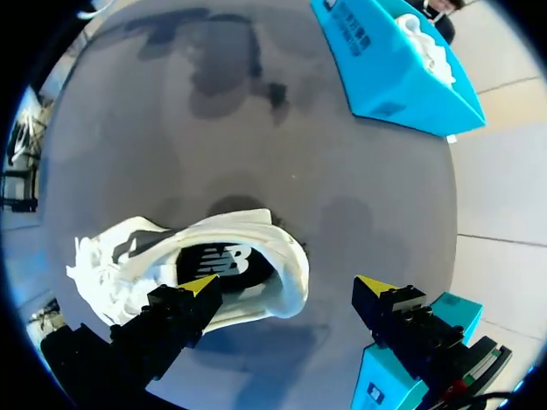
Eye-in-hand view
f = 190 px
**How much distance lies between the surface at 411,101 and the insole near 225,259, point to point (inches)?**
11

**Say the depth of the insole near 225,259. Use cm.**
16

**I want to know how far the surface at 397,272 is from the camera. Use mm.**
245

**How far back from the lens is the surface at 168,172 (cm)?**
19

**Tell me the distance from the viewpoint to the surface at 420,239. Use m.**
0.26

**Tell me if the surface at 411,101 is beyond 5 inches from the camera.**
Yes.

